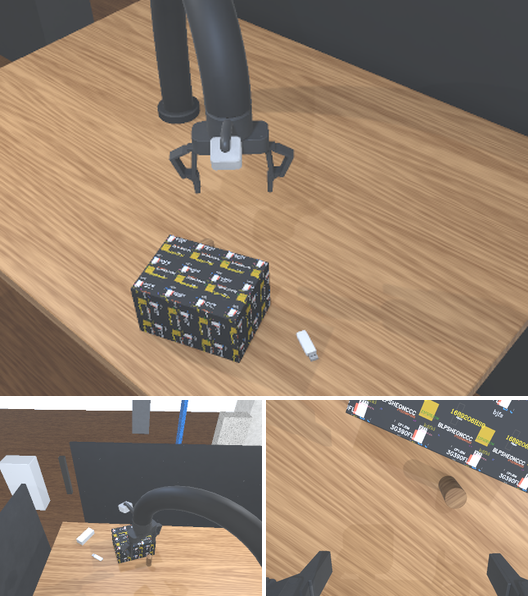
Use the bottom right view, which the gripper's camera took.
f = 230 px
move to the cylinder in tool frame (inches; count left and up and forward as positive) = -1.8, 0.7, 4.2
